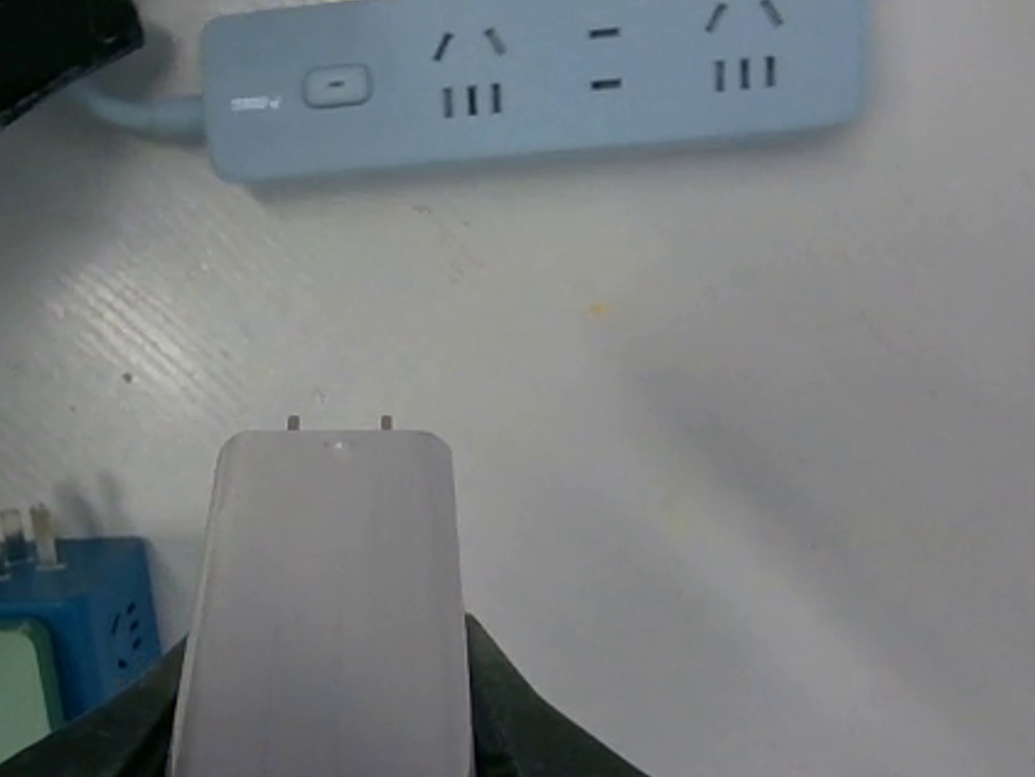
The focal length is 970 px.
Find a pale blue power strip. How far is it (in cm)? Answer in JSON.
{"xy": [743, 47], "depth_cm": 25.2}
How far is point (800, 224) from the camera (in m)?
0.283
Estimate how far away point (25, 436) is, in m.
0.330
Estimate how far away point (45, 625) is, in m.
0.284
